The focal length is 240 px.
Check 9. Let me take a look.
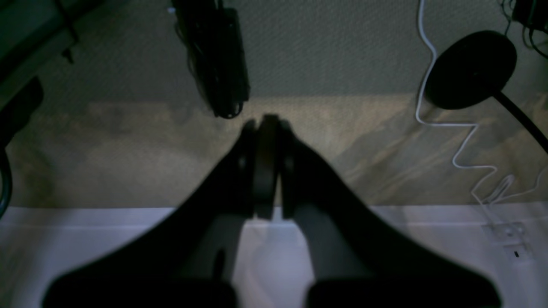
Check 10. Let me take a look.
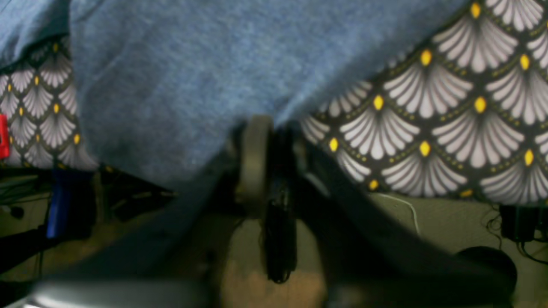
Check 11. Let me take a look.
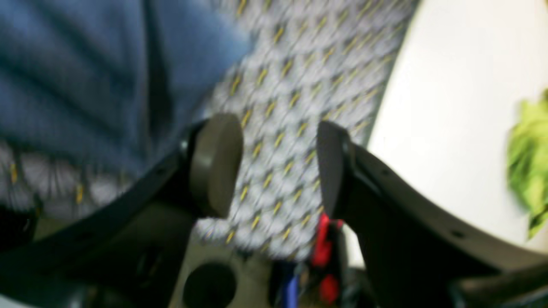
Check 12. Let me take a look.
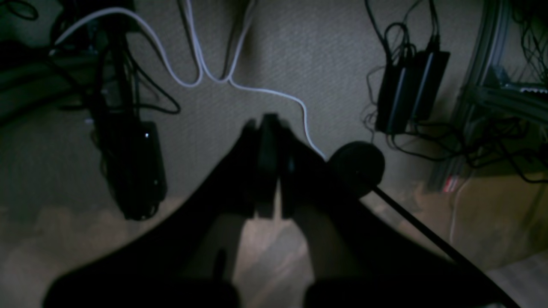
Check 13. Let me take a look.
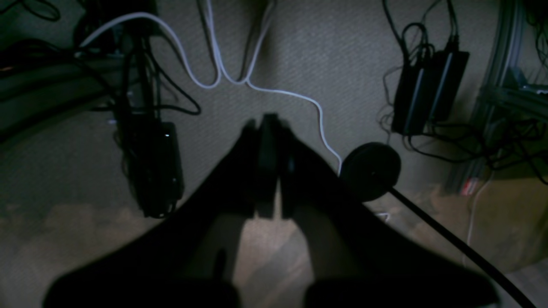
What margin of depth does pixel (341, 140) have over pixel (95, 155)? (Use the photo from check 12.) 5.5 inches
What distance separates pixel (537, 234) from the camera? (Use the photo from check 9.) 41.3 inches
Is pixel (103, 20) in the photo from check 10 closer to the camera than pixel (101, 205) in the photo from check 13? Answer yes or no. Yes
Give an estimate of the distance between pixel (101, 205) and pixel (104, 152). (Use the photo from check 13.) 5.6 inches
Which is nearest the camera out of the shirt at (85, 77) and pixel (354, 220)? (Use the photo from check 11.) Pixel (354, 220)
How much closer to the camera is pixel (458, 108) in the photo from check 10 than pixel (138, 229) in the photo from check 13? 20.5 inches
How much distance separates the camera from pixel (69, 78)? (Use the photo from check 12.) 17.2 inches
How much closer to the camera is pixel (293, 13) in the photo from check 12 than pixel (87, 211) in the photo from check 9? 22.9 inches
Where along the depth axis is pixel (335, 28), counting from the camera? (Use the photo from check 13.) 20.2 inches
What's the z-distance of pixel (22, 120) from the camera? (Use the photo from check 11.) 5.4 inches
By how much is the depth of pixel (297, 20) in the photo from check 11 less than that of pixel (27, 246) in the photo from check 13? 13.3 inches
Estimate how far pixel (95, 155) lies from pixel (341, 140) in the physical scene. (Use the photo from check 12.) 23.2 inches
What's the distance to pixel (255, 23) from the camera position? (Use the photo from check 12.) 18.8 inches
